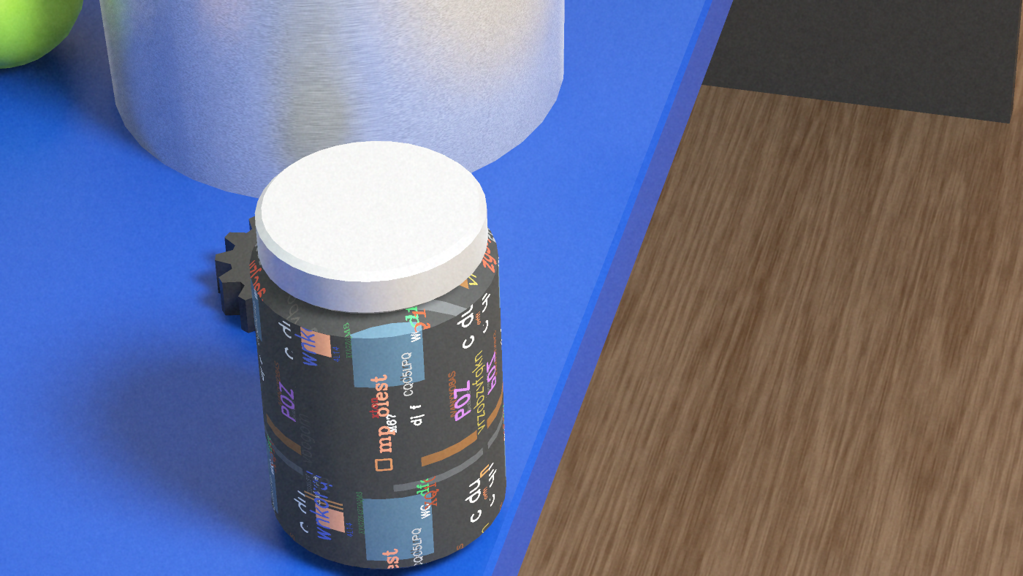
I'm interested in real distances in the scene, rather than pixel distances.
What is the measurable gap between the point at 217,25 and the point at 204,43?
0.035 ft

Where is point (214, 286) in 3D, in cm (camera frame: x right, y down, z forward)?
(-10.0, 0.0, 108.5)

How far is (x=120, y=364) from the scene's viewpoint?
1054mm

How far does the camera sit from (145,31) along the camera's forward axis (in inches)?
43.50

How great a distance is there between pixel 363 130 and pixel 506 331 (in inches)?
3.63

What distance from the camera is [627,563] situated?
2.268m

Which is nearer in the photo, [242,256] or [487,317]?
[487,317]

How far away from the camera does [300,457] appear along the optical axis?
3.116ft

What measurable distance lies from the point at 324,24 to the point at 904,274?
1.494 metres

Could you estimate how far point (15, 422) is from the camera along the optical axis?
1032mm

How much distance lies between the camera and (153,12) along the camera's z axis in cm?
109.5

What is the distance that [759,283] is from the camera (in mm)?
2514

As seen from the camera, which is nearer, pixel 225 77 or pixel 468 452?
pixel 468 452

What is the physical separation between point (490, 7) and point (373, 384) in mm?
215

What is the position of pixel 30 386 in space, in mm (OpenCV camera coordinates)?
(-155, 32, 1046)

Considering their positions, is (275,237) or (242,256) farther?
(242,256)

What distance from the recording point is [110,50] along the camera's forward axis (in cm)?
114.6

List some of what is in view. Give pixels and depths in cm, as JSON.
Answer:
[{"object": "jar", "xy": [379, 354], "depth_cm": 91.5}]
